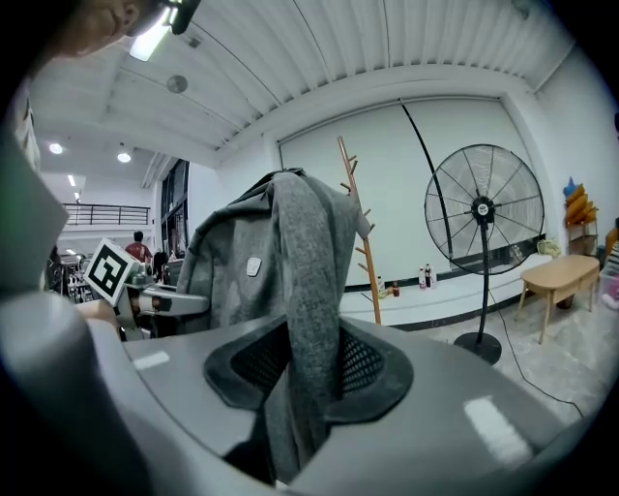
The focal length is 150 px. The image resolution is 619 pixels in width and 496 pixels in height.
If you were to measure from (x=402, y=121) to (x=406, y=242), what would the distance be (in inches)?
56.45

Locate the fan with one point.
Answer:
[481,208]

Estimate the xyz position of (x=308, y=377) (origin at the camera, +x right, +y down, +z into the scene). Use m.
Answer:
(-0.002, 0.088, 0.078)

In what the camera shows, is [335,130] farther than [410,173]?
Yes

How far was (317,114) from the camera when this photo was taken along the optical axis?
1.48 m

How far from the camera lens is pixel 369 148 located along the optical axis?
1421 millimetres

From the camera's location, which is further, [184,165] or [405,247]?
[184,165]

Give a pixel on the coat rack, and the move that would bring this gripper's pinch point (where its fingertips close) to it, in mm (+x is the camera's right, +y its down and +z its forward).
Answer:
(370, 270), offset (352, 93, 702)

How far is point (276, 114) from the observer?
1551mm

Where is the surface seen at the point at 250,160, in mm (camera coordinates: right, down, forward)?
(-872, -1226, 1837)

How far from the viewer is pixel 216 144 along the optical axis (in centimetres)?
188.0

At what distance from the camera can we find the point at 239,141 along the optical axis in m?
1.85

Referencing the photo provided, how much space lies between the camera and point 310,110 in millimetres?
1447

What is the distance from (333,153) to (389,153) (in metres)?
0.65

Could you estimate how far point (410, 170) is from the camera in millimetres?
1275

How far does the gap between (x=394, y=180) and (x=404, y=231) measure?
54.4cm

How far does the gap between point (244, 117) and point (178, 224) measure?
335.8 cm

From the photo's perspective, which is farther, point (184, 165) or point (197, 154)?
point (184, 165)

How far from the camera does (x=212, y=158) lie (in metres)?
2.01
